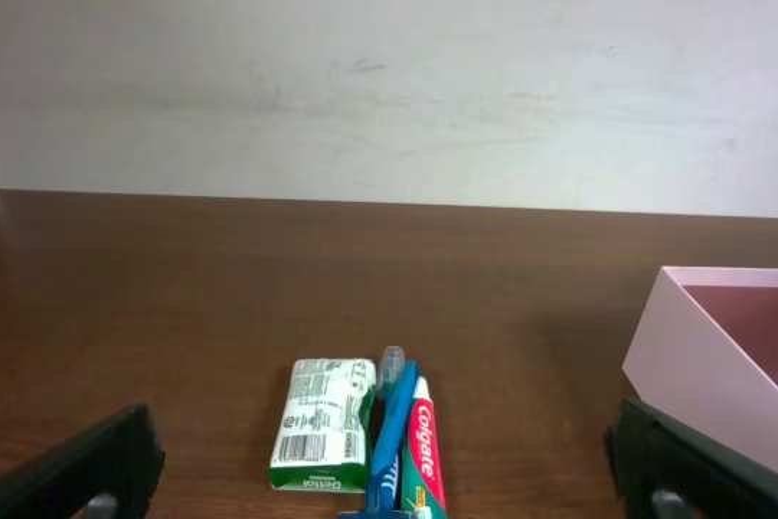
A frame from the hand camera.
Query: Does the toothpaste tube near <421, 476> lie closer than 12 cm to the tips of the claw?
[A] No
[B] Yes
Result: [A]
